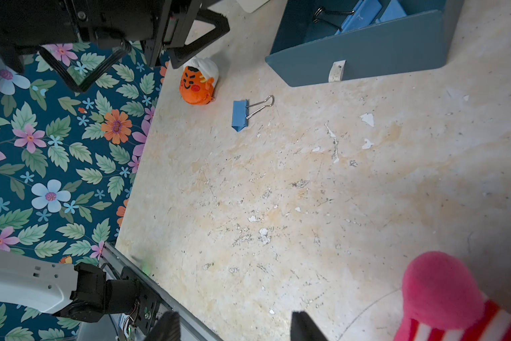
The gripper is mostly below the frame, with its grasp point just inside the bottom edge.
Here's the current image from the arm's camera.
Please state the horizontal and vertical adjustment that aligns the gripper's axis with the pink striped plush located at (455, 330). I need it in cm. Right: 12.8 cm and down: 3.5 cm
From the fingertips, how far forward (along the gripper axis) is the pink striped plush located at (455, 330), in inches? 0.8 in
